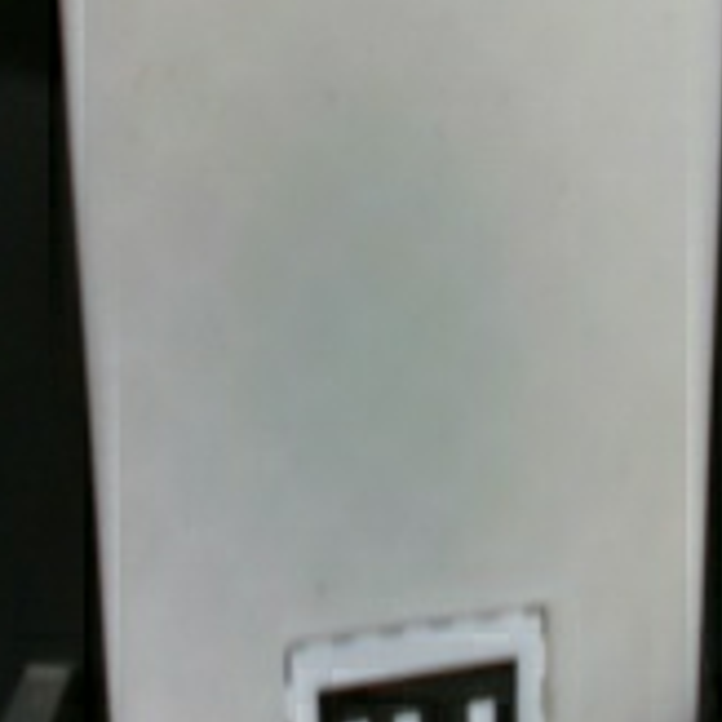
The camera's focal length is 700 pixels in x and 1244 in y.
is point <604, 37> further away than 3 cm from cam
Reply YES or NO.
YES
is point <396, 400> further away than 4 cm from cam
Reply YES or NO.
YES
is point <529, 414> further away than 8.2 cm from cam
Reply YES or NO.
NO
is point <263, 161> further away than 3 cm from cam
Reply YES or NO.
YES
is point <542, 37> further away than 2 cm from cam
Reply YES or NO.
YES
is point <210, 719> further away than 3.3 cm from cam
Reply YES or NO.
YES
